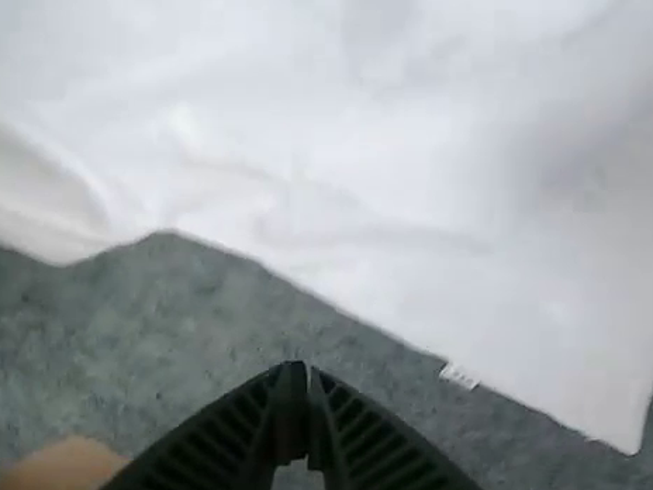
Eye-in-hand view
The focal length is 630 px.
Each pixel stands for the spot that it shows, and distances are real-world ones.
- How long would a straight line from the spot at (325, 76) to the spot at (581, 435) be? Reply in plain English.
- Estimated: 16.7 cm.
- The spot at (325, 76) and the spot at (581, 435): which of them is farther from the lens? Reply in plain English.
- The spot at (581, 435) is the farther one.
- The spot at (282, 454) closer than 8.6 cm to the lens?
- no
